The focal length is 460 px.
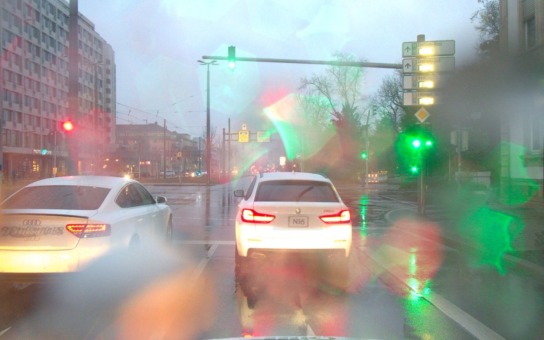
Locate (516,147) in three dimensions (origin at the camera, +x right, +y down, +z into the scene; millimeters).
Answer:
(9316, -740, 17732)

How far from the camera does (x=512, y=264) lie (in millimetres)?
7642

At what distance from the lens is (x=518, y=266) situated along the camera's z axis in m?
7.52

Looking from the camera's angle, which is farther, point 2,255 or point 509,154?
point 509,154

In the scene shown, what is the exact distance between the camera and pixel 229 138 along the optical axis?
69.1 metres

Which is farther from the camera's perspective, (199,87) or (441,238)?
(199,87)

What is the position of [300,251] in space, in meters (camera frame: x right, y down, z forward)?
(0.33, 1.12, 6.39)

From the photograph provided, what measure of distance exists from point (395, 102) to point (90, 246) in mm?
13499

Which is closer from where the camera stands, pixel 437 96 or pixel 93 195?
pixel 93 195

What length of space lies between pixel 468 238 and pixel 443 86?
782 cm

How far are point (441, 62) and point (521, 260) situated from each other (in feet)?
33.2

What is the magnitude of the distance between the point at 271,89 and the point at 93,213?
64481 millimetres

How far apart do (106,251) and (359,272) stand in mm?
3333

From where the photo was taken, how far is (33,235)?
5006 millimetres

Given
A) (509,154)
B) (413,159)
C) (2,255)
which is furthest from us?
(413,159)

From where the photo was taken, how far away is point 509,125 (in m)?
18.1

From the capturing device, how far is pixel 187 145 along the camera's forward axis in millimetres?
48615

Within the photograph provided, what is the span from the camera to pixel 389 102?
1660 centimetres

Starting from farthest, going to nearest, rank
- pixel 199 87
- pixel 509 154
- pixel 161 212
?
pixel 199 87
pixel 509 154
pixel 161 212

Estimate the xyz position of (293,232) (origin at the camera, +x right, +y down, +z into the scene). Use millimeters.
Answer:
(242, 874, 6431)

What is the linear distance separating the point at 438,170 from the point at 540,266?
75240 millimetres

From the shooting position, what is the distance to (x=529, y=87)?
662 inches

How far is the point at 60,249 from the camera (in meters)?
5.02
